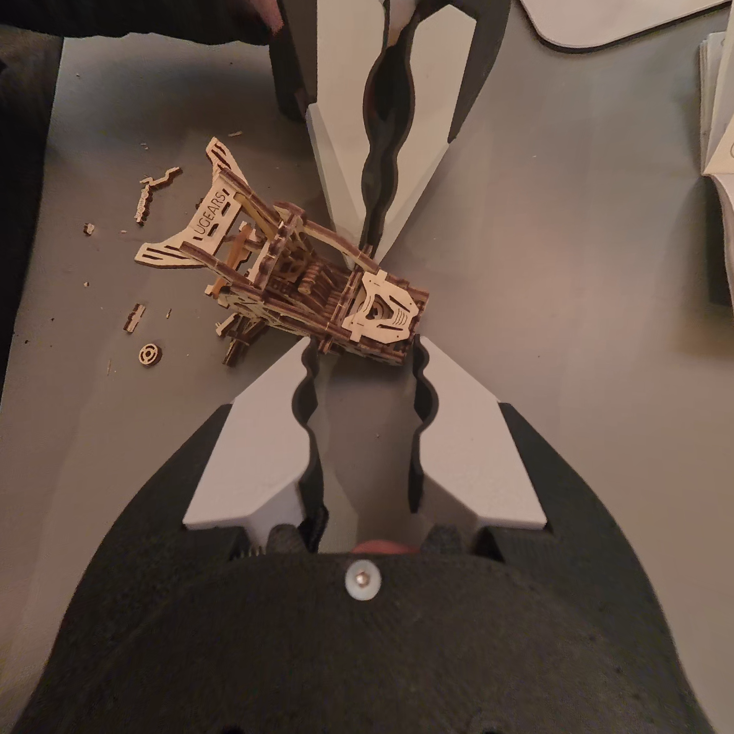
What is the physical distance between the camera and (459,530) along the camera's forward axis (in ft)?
0.217

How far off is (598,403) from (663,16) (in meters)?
0.229

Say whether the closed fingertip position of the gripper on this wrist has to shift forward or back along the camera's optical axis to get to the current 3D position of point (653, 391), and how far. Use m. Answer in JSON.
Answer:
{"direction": "back", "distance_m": 0.022}

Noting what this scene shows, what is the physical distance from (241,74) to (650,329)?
32.8cm

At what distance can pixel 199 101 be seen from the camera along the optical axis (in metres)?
0.245

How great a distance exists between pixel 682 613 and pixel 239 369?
0.703ft

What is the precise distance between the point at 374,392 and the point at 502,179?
139mm

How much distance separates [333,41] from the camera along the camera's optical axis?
11.0 cm

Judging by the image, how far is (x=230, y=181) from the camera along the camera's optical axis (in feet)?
0.394

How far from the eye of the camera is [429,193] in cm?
17.9

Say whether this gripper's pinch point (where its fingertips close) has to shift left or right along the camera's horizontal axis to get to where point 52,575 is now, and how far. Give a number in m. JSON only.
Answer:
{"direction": "left", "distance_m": 0.166}

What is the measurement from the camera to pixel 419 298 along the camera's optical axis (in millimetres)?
146

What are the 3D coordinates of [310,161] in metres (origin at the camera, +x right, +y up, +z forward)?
(-0.038, 0.137, 0.205)

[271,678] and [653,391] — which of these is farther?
[653,391]

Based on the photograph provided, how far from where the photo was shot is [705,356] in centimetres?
13.0

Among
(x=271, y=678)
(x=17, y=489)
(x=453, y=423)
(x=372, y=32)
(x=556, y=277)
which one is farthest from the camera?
(x=17, y=489)

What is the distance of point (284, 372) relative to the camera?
0.346 feet

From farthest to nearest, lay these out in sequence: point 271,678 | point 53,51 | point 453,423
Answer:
point 53,51 > point 453,423 > point 271,678

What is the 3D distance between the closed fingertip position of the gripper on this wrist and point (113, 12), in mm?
272

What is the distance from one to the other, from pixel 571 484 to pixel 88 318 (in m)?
0.276

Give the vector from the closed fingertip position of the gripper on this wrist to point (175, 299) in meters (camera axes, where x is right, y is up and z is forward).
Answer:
(-0.122, 0.028, 0.044)

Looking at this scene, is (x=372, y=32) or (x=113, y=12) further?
(x=113, y=12)

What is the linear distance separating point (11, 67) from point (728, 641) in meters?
0.659

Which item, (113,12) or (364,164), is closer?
(364,164)

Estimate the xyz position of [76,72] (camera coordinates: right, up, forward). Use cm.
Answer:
(-27.7, 28.1, 29.3)

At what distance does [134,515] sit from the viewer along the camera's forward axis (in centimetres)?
6.2

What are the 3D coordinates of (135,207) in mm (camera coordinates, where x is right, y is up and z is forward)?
(-171, 118, 227)
